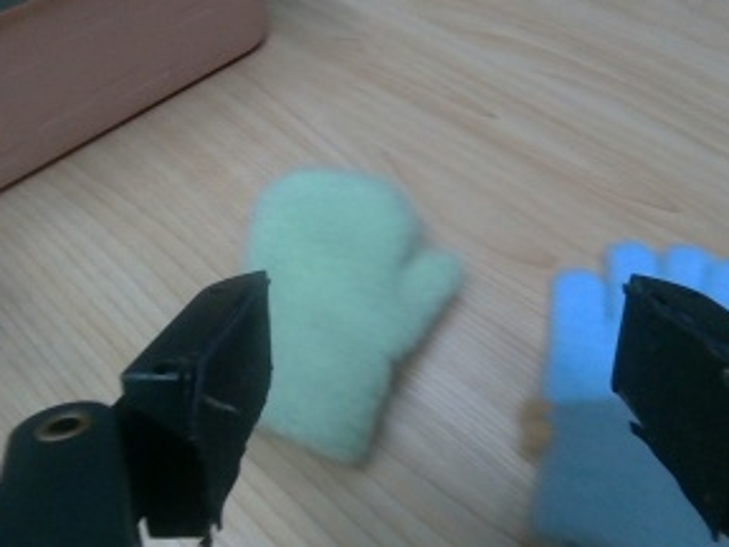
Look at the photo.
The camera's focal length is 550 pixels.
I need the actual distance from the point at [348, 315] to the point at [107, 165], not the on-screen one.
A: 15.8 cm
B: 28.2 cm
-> A: 15.8 cm
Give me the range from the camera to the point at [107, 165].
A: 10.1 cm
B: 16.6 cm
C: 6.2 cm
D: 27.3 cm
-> D: 27.3 cm
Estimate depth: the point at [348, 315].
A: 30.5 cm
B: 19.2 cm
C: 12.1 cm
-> B: 19.2 cm
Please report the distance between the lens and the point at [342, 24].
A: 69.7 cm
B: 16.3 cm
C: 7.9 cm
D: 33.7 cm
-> D: 33.7 cm
